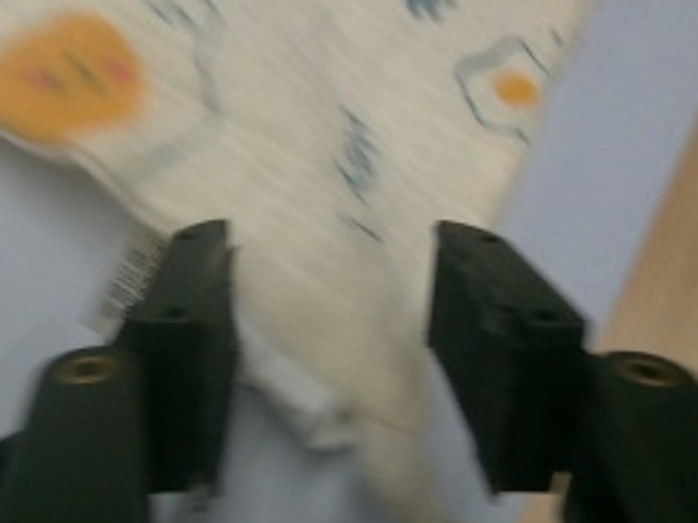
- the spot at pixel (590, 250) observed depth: 16 cm
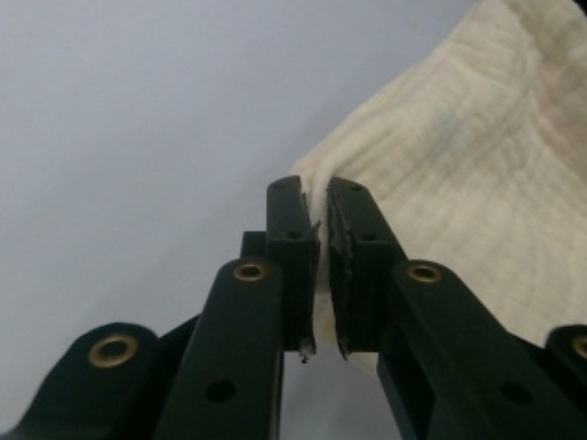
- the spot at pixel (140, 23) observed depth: 23 cm
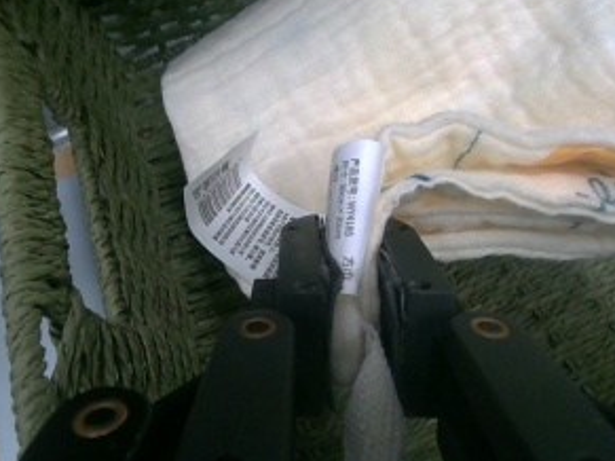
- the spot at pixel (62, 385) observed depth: 9 cm
